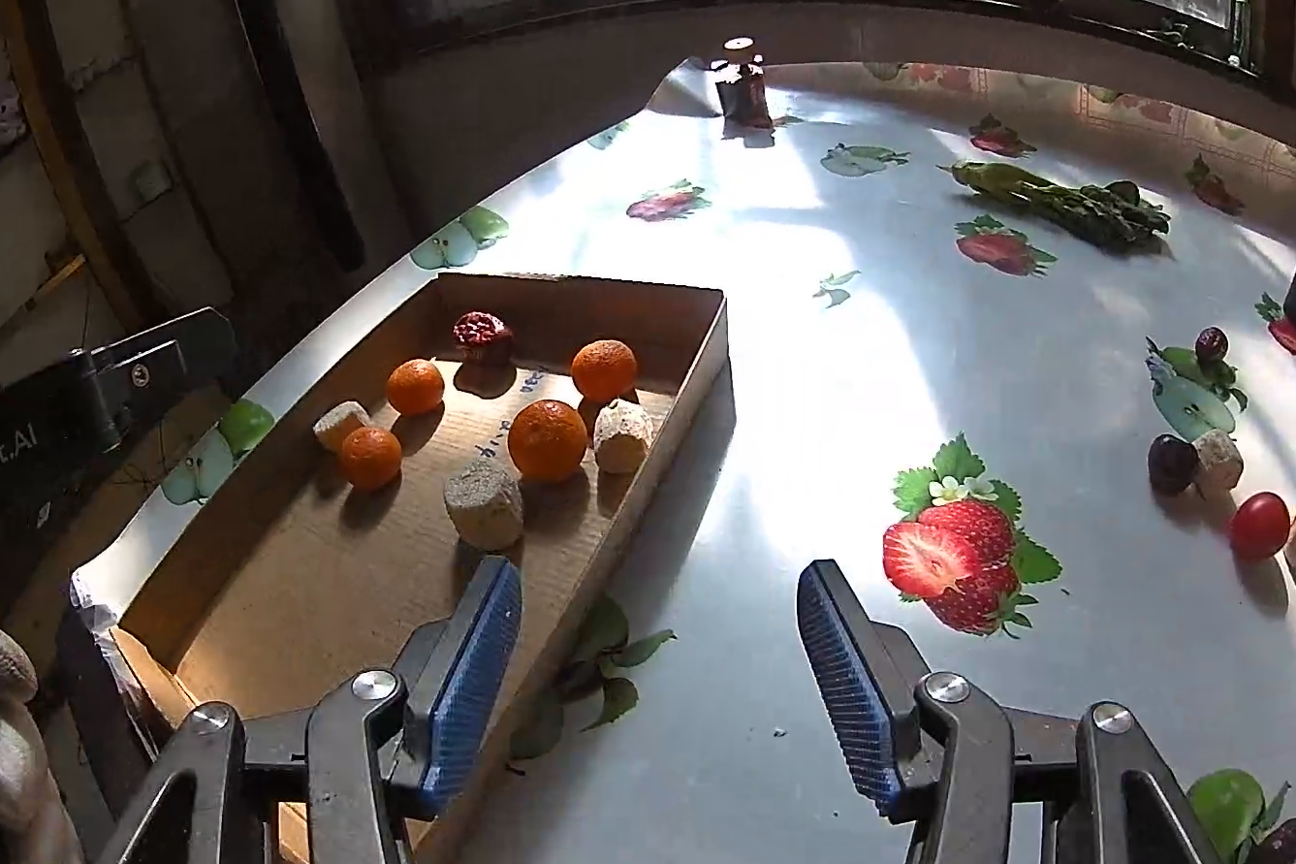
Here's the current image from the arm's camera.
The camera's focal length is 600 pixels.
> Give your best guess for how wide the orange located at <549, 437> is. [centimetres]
3.4 cm
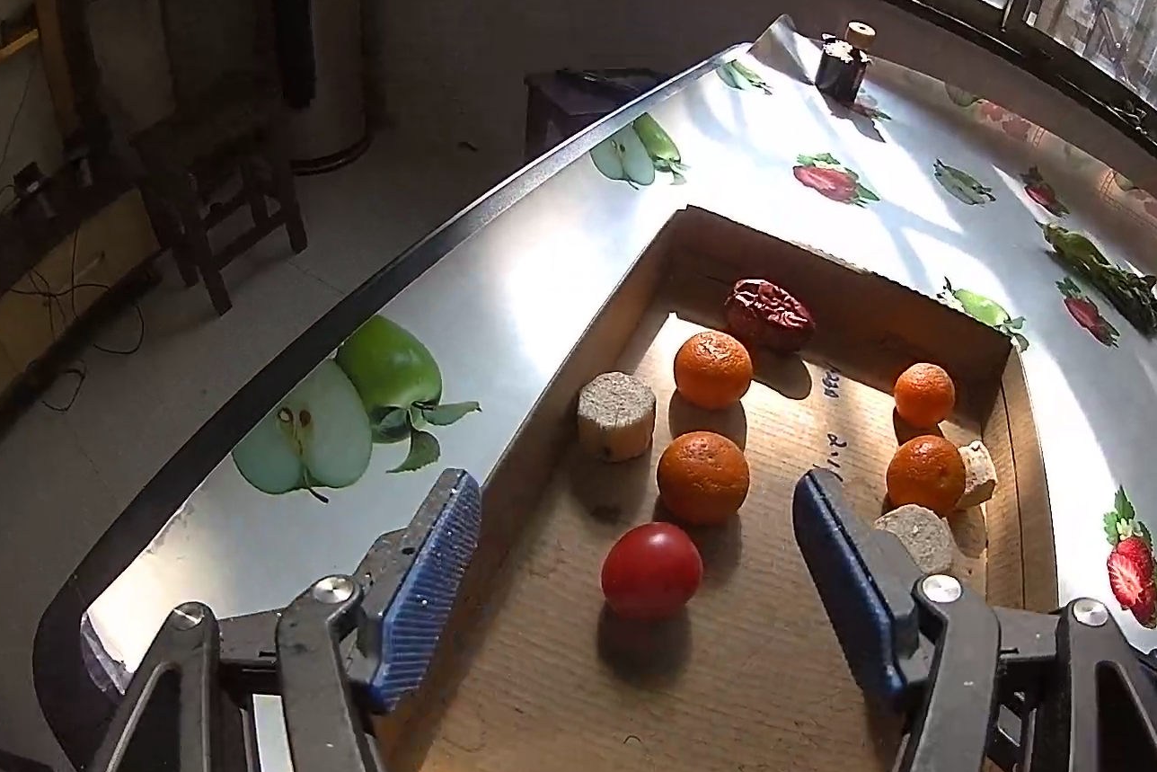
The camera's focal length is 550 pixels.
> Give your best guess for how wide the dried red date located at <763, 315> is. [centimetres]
3.0 cm
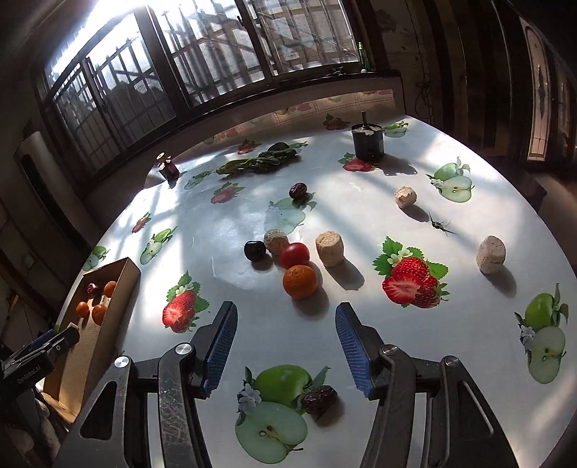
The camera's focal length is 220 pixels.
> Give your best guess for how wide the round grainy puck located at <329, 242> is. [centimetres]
2.6 cm
